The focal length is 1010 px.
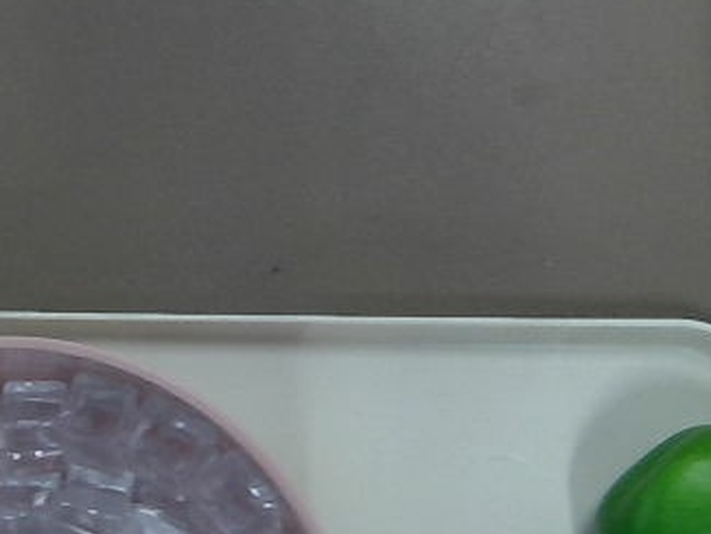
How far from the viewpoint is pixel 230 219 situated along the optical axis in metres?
0.38

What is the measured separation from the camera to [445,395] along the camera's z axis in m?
0.37

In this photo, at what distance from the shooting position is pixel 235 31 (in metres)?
0.39

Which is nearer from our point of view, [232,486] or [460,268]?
[232,486]

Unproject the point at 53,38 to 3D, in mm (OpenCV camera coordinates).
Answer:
(-117, -89, 387)

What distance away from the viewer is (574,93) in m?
0.39

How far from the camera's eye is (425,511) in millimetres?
367

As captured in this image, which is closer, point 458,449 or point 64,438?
point 64,438

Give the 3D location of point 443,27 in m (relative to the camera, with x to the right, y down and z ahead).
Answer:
(0.032, -0.089, 0.390)

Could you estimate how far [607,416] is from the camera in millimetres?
372

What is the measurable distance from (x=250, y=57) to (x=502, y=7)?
9.5 cm

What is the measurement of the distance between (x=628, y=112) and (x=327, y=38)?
11.4 cm

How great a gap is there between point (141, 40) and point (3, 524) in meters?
0.19

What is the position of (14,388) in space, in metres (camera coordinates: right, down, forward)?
(-0.105, 0.037, 0.301)

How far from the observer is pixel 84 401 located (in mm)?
304

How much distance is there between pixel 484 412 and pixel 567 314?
0.153 ft

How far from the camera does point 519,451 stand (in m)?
0.37

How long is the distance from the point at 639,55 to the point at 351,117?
0.11 m

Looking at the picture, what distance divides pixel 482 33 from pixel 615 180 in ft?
0.24

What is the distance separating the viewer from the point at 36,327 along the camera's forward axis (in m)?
0.37
